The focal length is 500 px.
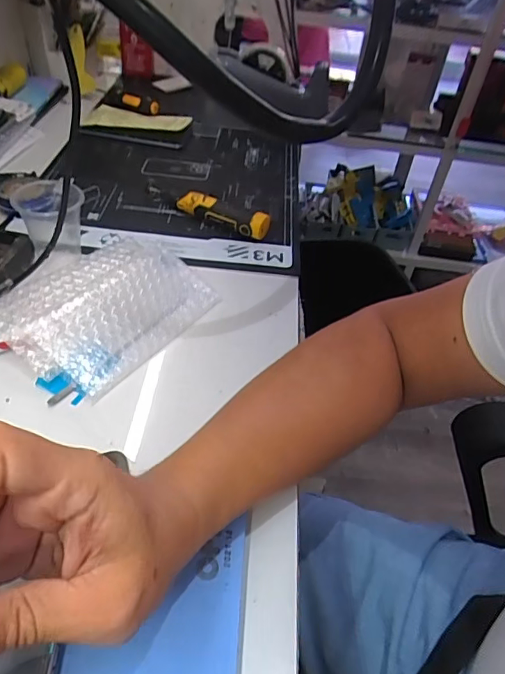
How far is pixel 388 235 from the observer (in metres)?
1.397

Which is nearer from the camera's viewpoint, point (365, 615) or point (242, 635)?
point (242, 635)

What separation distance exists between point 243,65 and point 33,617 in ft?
2.653

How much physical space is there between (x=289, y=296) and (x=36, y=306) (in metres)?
0.242

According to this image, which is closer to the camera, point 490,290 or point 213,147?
point 490,290

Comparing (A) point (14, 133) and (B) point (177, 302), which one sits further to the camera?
(A) point (14, 133)

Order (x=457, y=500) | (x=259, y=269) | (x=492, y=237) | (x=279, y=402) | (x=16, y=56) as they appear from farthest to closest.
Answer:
(x=492, y=237)
(x=457, y=500)
(x=16, y=56)
(x=259, y=269)
(x=279, y=402)

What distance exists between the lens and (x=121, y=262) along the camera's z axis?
0.494m

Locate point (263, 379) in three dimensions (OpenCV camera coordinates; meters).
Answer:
(0.008, 0.030, 0.355)

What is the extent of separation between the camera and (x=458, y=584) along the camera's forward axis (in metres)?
0.467

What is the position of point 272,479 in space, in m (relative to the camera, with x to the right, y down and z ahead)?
(0.012, 0.086, 0.301)

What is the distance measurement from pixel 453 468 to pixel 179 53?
1.226m

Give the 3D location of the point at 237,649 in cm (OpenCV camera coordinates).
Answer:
(-0.8, 17.6, 28.0)

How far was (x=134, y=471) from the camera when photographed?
368 mm

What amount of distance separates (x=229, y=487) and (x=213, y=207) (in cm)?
38.6

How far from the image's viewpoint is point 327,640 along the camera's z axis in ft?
1.553

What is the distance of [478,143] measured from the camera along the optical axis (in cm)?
139.2

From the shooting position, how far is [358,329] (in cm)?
38.7

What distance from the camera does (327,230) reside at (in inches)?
54.53

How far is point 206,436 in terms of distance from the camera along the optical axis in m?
0.305

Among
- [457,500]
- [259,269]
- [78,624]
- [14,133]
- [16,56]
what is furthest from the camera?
[457,500]

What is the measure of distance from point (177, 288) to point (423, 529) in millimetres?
365

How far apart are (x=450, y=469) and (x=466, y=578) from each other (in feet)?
2.808
